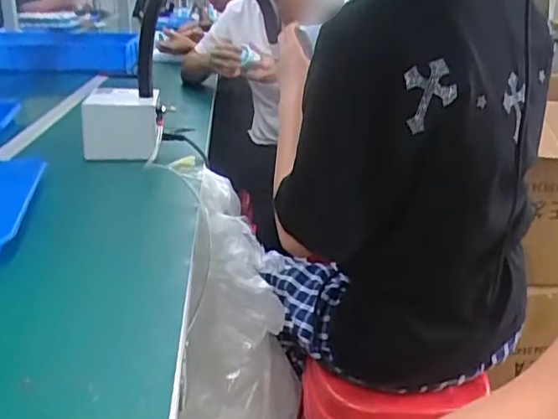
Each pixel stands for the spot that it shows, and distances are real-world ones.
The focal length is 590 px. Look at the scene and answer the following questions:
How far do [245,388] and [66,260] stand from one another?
323mm

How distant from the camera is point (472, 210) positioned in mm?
829

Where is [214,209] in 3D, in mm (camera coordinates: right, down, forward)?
(-101, 1, 927)

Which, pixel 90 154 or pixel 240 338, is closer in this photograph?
pixel 240 338

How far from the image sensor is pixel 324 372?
0.923 metres

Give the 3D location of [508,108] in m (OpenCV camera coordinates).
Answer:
(0.258, -0.113, 0.663)

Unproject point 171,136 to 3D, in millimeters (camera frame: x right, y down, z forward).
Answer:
(-208, -142, 1144)

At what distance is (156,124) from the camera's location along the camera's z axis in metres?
1.047

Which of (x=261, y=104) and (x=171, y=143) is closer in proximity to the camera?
(x=171, y=143)

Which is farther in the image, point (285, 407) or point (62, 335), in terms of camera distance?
point (285, 407)

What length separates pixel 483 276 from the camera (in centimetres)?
77.3

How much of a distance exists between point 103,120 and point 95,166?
0.277 ft

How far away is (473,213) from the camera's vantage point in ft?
2.738

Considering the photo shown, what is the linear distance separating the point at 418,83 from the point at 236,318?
1.439 ft

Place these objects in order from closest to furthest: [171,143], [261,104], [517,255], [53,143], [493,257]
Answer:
[493,257] < [517,255] < [53,143] < [171,143] < [261,104]

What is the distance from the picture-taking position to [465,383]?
888 mm

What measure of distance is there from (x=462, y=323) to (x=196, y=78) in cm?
136.6

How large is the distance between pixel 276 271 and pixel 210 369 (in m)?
0.257

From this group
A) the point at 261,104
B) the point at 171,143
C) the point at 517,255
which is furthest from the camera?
the point at 261,104

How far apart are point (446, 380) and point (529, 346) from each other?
0.578 metres

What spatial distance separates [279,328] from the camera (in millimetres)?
949

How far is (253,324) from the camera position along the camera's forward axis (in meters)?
0.893

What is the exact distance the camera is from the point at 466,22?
21.69 inches
